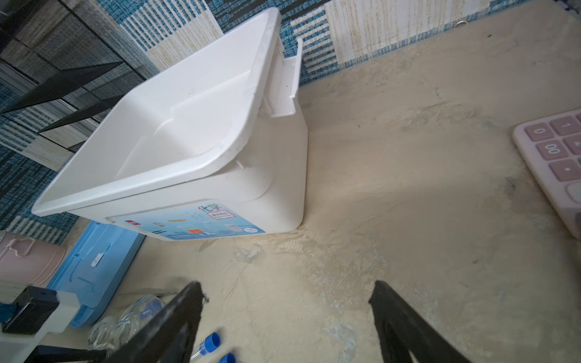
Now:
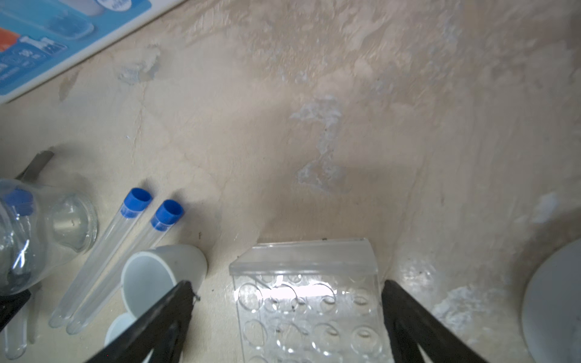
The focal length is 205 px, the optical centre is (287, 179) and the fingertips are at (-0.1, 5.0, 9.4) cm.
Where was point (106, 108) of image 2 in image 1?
[220, 267]
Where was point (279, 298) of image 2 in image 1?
out of view
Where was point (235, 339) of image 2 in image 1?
out of view
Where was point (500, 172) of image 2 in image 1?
out of view
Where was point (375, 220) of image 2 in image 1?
out of view
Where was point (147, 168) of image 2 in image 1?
[226, 319]
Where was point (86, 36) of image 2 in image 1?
[230, 234]
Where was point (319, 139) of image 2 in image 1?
[339, 356]
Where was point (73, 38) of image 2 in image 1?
[223, 234]
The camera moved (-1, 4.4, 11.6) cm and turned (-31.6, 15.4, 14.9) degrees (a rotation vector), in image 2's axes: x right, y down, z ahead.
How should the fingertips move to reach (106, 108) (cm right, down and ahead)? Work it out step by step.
Match in image 1: (220, 267)
Lens distortion: small
Corrected for the turn = (220, 267) rotated by (31.6, -15.4, -14.9) degrees = (173, 174)
Disparity in x = 173 - 106 = 67 px
Pixels from centre = 173 - 287 = -114 px
Depth = (focal length * move right - pixels from centre * move ahead) / disparity = (205 * (-1) - (-114) * 11.6) / 67 = (-205 - (-1322.4)) / 67 = 1117.4 / 67 = 16.7 cm
Right of the camera ≈ -14.7 cm
Down from the camera ≈ -5.4 cm
Offset = (right, down, depth) - fingertips = (-14.7, -5.4, 16.7) - (-0.1, 5.0, 9.4) = (-14.6, -10.4, 7.3) cm
Between the fingers? no
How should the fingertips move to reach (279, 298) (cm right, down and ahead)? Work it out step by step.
Match in image 1: out of view, so can't triangulate
Estimated depth ≈ 10.4 cm
Right of the camera ≈ -0.4 cm
Down from the camera ≈ 5.7 cm
Offset = (right, down, depth) - fingertips = (-0.4, 5.7, 10.4) - (-0.1, 5.0, 9.4) = (-0.3, 0.7, 1.0) cm
Between the fingers? maybe
